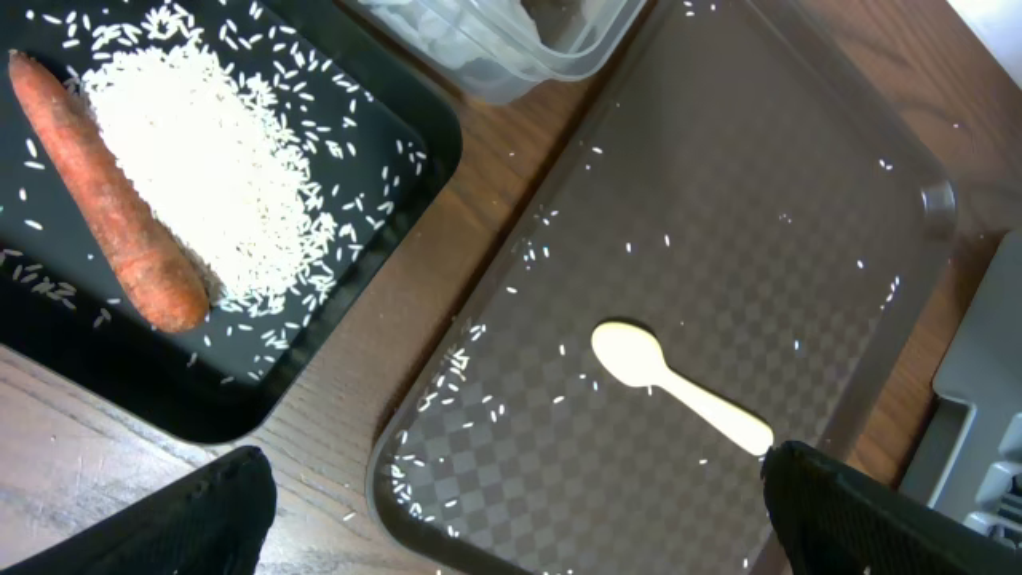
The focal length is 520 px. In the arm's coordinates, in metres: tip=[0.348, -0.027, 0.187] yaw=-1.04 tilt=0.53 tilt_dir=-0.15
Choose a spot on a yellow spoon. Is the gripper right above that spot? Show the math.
Yellow spoon: at (626, 345)
Going straight down, the gripper lands at: (387, 333)
Error right in the picture ≈ 0.143 m
Error up in the picture ≈ -0.012 m
Picture right, in the arm's axes = (cos(yaw), sin(yaw)) = (cos(-1.04), sin(-1.04)) = (0.506, -0.862)
Picture up, in the arm's axes = (-sin(yaw), cos(yaw)) = (0.862, 0.506)
Move = error right * picture right + error up * picture up = 0.143 * (0.506, -0.862) + (-0.012) * (0.862, 0.506) = (0.062, -0.129) m
Goal = tip + move = (0.348, -0.027) + (0.062, -0.129) = (0.410, -0.156) m
Length of the move = sqrt(0.062^2 + (-0.129)^2) = 0.143 m
Lined up (within 0.02 m)? 0.143 >= 0.02, so no
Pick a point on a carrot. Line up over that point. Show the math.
Carrot: at (157, 277)
Going straight down, the gripper lands at: (387, 333)
Error right in the picture ≈ -0.100 m
Error up in the picture ≈ 0.032 m
Picture right, in the arm's axes = (cos(yaw), sin(yaw)) = (cos(-1.04), sin(-1.04)) = (0.506, -0.862)
Picture up, in the arm's axes = (-sin(yaw), cos(yaw)) = (0.862, 0.506)
Move = error right * picture right + error up * picture up = -0.100 * (0.506, -0.862) + 0.032 * (0.862, 0.506) = (-0.023, 0.102) m
Goal = tip + move = (0.348, -0.027) + (-0.023, 0.102) = (0.325, 0.075) m
Length of the move = sqrt((-0.023)^2 + 0.102^2) = 0.105 m
Lined up to begin with (within 0.02 m)? 0.105 >= 0.02, so no
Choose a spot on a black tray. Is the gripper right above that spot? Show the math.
Black tray: at (746, 181)
Going straight down, the gripper lands at: (387, 333)
Error right in the picture ≈ 0.233 m
Error up in the picture ≈ 0.094 m
Picture right, in the arm's axes = (cos(yaw), sin(yaw)) = (cos(-1.04), sin(-1.04)) = (0.506, -0.862)
Picture up, in the arm's axes = (-sin(yaw), cos(yaw)) = (0.862, 0.506)
Move = error right * picture right + error up * picture up = 0.233 * (0.506, -0.862) + 0.094 * (0.862, 0.506) = (0.199, -0.153) m
Goal = tip + move = (0.348, -0.027) + (0.199, -0.153) = (0.547, -0.180) m
Length of the move = sqrt(0.199^2 + (-0.153)^2) = 0.251 m
Lined up (within 0.02 m)? 0.251 >= 0.02, so no
